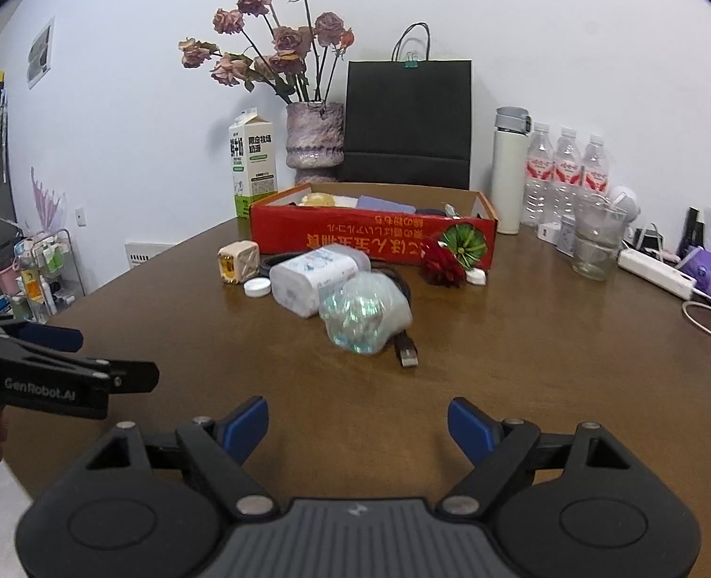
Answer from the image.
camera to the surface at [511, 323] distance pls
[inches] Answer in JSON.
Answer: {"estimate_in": 12.6}
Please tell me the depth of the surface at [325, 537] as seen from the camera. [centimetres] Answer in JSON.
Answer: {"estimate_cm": 4.5}
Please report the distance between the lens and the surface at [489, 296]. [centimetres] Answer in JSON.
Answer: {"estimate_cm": 37.4}
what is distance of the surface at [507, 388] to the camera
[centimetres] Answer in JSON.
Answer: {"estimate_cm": 23.7}
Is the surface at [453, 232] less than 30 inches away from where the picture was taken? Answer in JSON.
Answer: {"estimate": true}
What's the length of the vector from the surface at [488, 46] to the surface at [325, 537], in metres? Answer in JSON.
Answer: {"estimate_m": 0.834}
